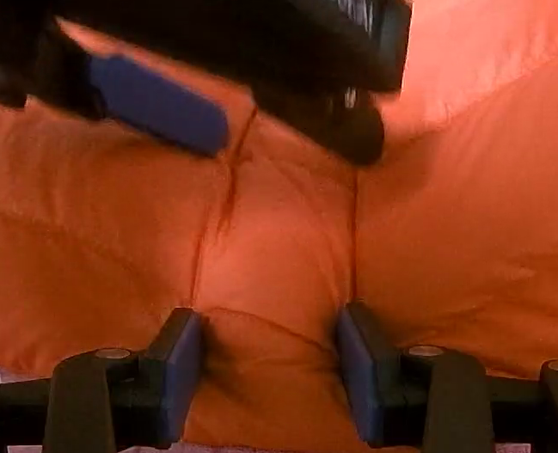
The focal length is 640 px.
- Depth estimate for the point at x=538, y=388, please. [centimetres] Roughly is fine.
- ~9 centimetres
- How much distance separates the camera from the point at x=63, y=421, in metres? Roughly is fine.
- ~0.08 metres
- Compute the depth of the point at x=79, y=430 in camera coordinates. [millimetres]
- ~75 millimetres
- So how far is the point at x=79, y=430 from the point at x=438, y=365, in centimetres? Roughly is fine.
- ~5 centimetres
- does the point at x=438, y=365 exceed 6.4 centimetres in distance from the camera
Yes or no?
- yes
